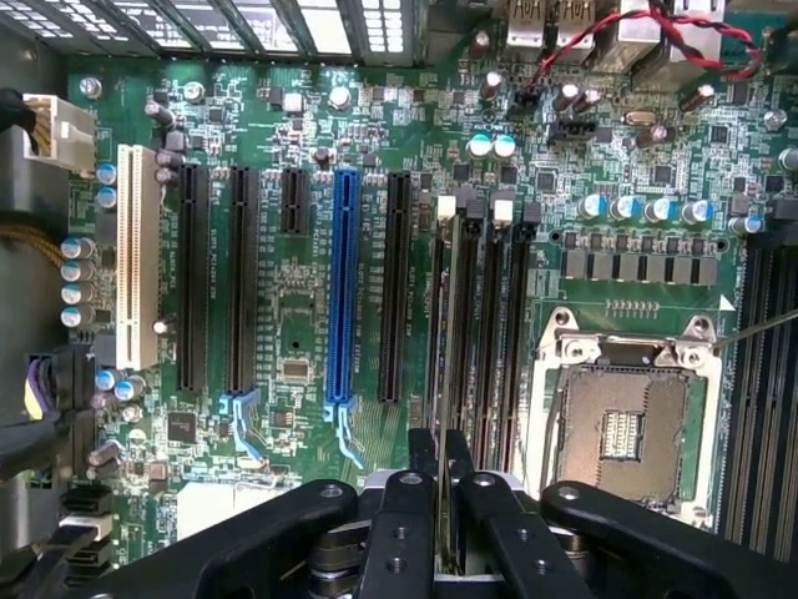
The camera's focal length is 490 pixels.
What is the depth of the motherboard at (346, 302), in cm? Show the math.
True size ≈ 27.0 cm
Edges: (70, 312), (742, 288)
Apparent size = √((742 − 70)² + (312 − 288)²) = 672 px
Depth = focal length × true size ÷ apparent size = 490 × 27.0 ÷ 672 = 19.7 cm
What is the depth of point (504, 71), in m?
0.191
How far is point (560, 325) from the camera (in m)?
0.198
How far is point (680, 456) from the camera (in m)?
0.200
